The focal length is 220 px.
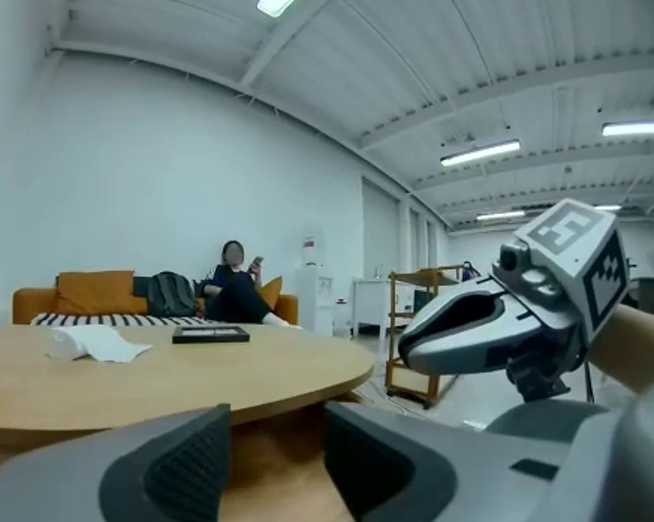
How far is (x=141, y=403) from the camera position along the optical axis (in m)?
0.125

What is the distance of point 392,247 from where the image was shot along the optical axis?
4.217 m

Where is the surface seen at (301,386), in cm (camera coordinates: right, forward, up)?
(-2.3, 22.1, -13.6)

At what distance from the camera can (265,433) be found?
0.248 metres

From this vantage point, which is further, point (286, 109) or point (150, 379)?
point (286, 109)

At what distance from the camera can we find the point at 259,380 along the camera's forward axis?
0.735 ft

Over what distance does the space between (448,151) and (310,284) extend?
3177 mm

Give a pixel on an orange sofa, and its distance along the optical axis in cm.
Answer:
(93, 296), 88.0 cm

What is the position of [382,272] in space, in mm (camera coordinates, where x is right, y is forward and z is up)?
(843, 3493, -173)

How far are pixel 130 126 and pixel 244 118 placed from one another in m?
1.147

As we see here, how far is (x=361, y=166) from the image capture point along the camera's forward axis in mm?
3604

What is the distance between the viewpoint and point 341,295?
288.6 centimetres

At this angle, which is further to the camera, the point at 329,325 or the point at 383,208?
the point at 383,208

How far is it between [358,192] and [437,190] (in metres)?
2.471

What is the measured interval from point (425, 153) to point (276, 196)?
2.750 metres

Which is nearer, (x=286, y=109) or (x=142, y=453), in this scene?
(x=142, y=453)

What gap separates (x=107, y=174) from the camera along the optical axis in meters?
1.168

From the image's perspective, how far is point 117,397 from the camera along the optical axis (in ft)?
0.398
